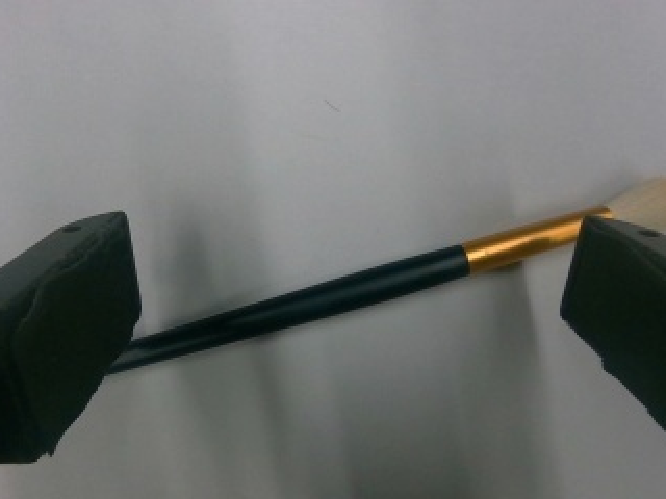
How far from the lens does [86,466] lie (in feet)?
0.340

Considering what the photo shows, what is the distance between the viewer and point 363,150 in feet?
0.361

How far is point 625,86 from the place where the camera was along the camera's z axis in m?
0.115

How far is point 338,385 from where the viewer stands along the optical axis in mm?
108

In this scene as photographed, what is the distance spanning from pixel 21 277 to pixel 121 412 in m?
0.058

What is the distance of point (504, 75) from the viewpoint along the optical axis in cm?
11.3

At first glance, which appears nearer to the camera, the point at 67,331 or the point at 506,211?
the point at 67,331

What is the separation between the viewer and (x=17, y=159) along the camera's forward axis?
104mm

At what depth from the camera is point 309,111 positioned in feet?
0.359

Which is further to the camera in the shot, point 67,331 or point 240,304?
point 240,304

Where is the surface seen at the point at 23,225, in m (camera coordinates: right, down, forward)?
(-0.073, -0.006, 0.104)

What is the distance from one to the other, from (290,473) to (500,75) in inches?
4.31

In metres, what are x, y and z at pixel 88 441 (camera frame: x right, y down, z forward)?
(-0.058, 0.045, 0.104)

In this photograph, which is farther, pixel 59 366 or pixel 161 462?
pixel 161 462

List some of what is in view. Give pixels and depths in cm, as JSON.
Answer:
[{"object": "makeup brush", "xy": [377, 283], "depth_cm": 10.5}]

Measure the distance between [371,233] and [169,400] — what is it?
6.2 cm

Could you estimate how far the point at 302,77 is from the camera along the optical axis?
0.109 metres

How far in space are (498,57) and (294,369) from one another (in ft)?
0.300
